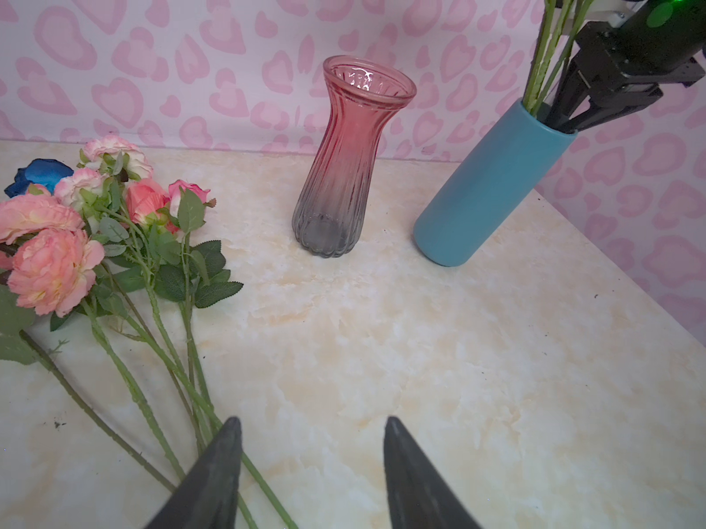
Query: For someone standing across from the camera and looking straight back at it, is the pink rose located at x=52, y=278 to the right or left of the blue vase?
Result: right
Query: If the pink rose located at x=52, y=278 were slid straight toward the blue vase, would it move left or right across the image?
Result: right
Query: Sorting by position in the frame with the lowest in the image listed first, which of the pink rose located at x=52, y=278 or the blue vase comes first?
Result: the pink rose
